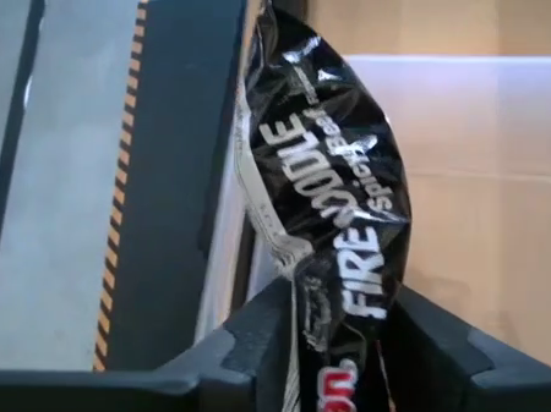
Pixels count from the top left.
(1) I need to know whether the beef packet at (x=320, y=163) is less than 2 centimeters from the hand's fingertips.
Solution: no
